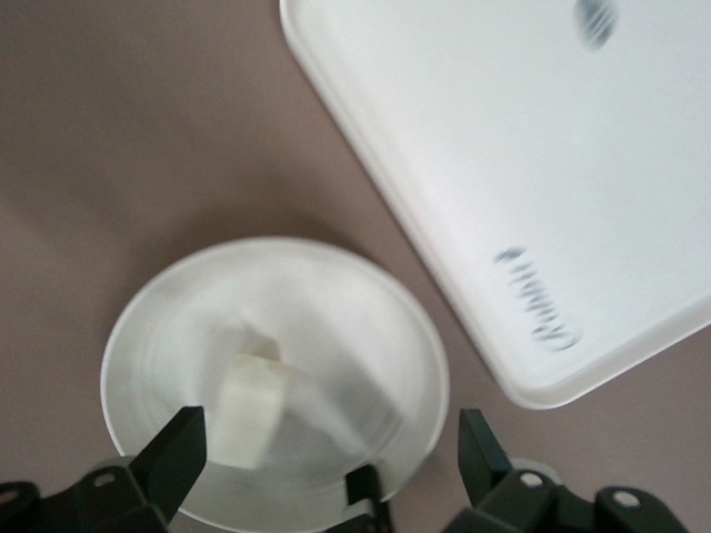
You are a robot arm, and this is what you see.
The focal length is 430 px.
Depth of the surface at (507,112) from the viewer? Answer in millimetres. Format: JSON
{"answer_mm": 222}
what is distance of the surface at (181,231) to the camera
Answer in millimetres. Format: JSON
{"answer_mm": 236}
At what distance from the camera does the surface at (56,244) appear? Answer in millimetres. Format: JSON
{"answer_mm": 232}
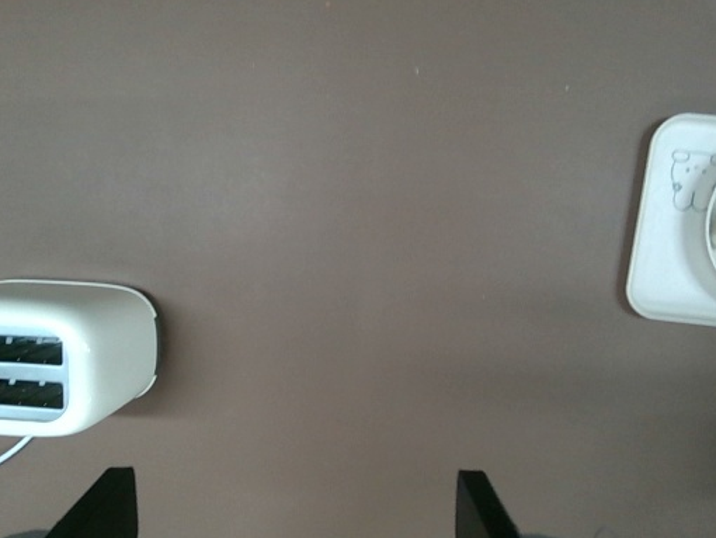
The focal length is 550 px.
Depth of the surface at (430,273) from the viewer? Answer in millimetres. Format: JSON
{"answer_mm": 630}
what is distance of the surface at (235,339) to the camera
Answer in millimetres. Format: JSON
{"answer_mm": 639}
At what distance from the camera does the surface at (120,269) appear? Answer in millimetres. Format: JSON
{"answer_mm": 635}
